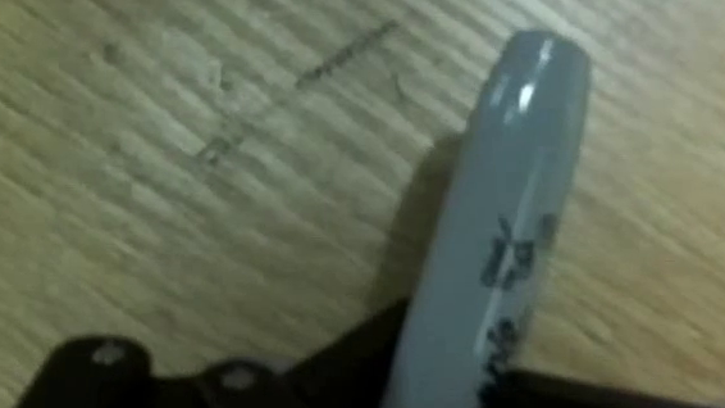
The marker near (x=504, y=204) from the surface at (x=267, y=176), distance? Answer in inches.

Roughly 1.7 inches.

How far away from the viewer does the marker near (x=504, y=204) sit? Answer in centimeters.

Roughly 14.2 centimeters from the viewpoint.

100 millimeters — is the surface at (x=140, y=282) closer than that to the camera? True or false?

false

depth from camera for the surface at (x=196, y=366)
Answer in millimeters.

Somewhere near 157 millimeters.

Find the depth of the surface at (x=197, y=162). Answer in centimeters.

Its depth is about 16.3 centimeters.

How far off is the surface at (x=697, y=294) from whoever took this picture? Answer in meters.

It's roughly 0.170 meters from the lens.

